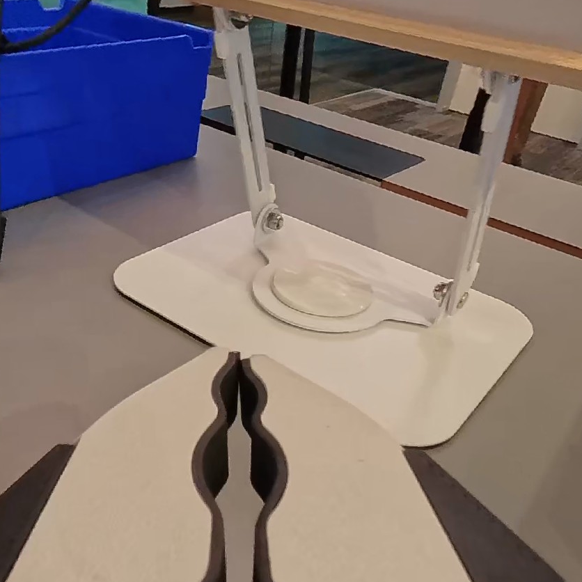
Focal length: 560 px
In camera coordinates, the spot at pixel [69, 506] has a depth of eight centimetres.
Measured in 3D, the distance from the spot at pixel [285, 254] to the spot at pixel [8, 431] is twenty-two centimetres.
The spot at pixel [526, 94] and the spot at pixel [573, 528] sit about two hundred seventy-two centimetres from each other.
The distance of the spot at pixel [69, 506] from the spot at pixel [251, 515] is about fifteen centimetres.
